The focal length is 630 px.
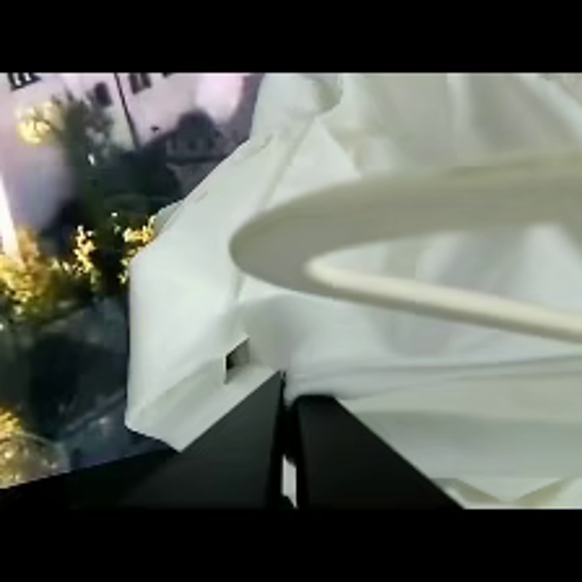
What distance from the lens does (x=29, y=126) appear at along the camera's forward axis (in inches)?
11.67

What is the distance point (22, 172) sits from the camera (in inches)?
11.72

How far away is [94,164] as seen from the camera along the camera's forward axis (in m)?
0.303

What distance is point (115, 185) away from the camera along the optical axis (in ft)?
1.001

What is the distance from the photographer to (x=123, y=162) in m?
0.306

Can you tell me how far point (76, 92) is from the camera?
299 mm

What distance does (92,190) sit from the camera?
0.304 meters
